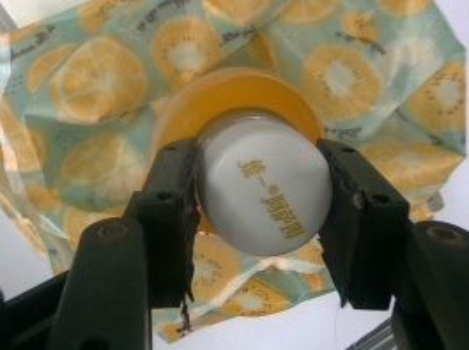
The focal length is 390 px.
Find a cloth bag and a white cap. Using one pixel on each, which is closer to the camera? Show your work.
Cloth bag: at (98, 75), depth ~ 18.7 cm
White cap: at (266, 195), depth ~ 9.2 cm
Compare the depths: 9.2 < 18.7
Closer: white cap
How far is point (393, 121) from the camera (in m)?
0.231
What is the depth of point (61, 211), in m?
0.243
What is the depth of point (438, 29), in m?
0.206
